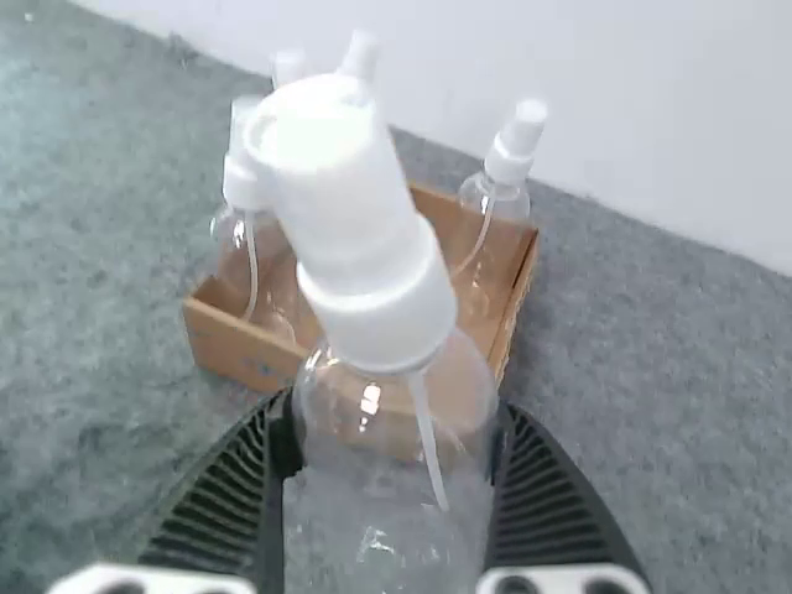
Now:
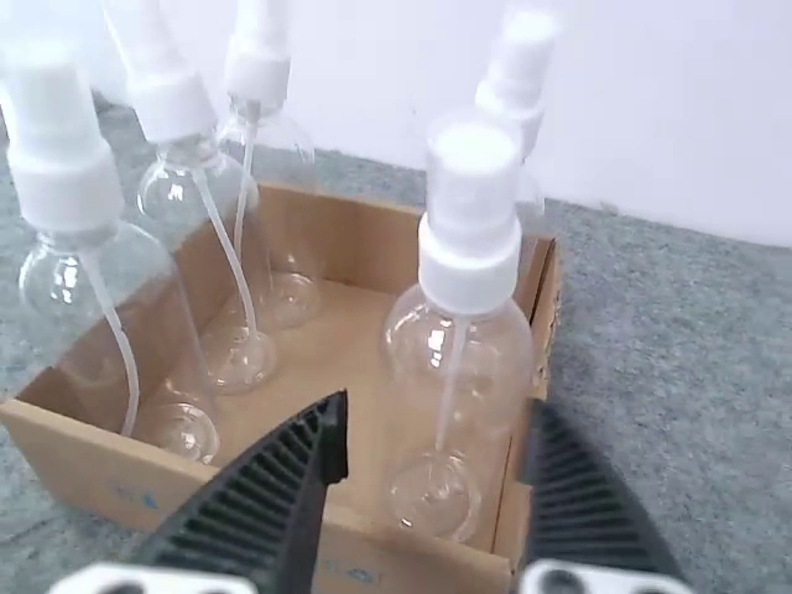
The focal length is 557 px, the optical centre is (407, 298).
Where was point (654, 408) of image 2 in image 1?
[587, 355]
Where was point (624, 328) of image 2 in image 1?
[581, 297]
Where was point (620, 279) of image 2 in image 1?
[587, 258]
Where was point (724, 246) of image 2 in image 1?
[672, 242]
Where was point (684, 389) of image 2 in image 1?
[612, 344]
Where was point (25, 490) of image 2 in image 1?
[173, 355]
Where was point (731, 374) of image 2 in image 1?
[649, 338]
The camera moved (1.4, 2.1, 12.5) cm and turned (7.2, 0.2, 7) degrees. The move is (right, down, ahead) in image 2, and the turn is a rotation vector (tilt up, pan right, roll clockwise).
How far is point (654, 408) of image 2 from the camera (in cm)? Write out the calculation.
Same point in image 1: (587, 355)
Lens distortion: small
Without the rotation = (587, 355) rotated by (-7.2, -0.2, -7) degrees = (598, 404)
Disparity in x = 598 - 654 = -56 px
Pixels from centre = 598 - 407 = 191 px
Depth = (focal length * move right - pixels from centre * move ahead) / disparity = (557 * 1.4 - 191 * 12.5) / (-56) = (779.8 - 2387.5) / (-56) = -1607.7 / (-56) = 28.7 cm
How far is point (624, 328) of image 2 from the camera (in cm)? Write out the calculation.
Same point in image 1: (581, 297)
Lens distortion: small
Without the rotation = (581, 297) rotated by (-7.2, -0.2, -7) degrees = (583, 346)
Disparity in x = 583 - 624 = -41 px
Pixels from centre = 583 - 407 = 176 px
Depth = (focal length * move right - pixels from centre * move ahead) / disparity = (557 * 1.4 - 176 * 12.5) / (-41) = (779.8 - 2200) / (-41) = -1420.2 / (-41) = 34.6 cm
